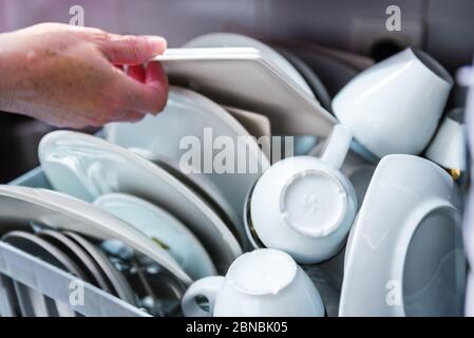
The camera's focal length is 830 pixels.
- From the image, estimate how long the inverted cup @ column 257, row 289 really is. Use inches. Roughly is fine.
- 4 in
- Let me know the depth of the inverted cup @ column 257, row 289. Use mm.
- 652 mm
